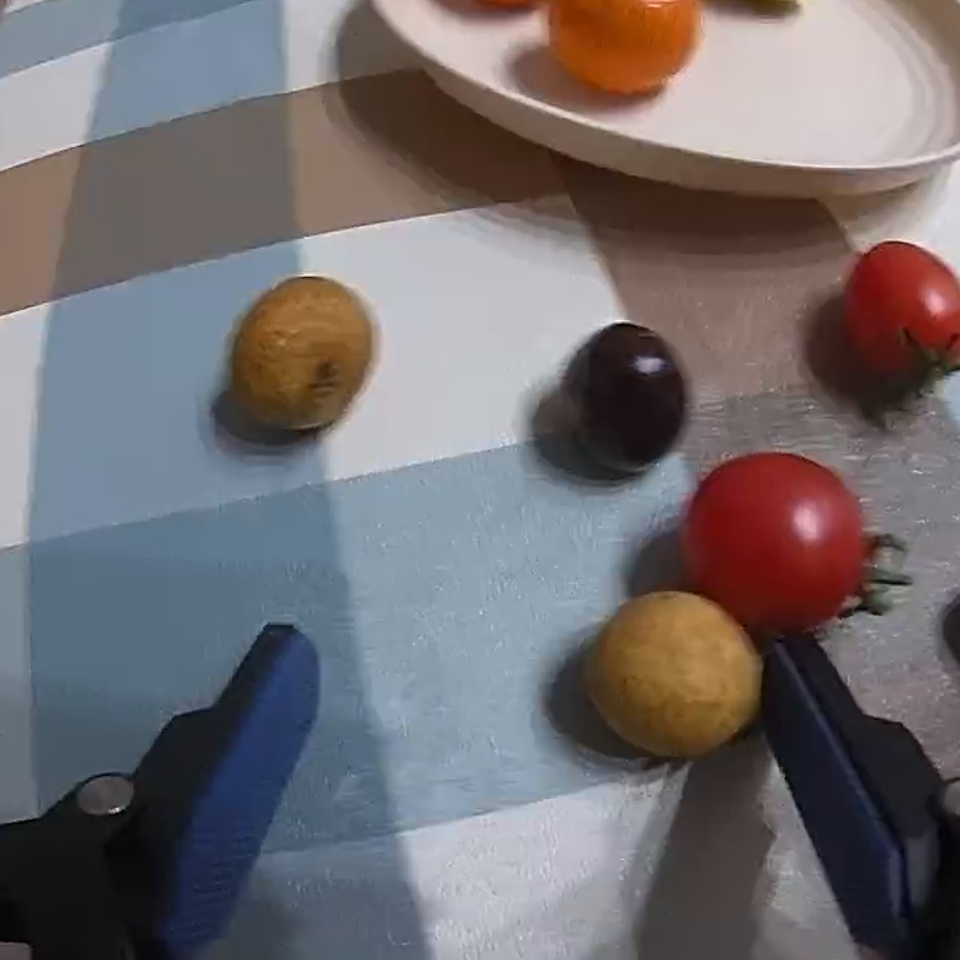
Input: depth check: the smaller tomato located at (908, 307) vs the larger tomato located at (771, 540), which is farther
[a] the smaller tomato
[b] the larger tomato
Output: [a]
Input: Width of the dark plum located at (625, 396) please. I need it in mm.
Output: 22 millimetres
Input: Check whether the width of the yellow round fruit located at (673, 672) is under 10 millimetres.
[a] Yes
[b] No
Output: [b]
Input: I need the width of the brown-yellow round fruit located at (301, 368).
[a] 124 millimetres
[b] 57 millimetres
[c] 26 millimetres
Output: [c]
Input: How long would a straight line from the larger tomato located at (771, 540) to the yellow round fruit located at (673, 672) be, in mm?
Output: 25 millimetres
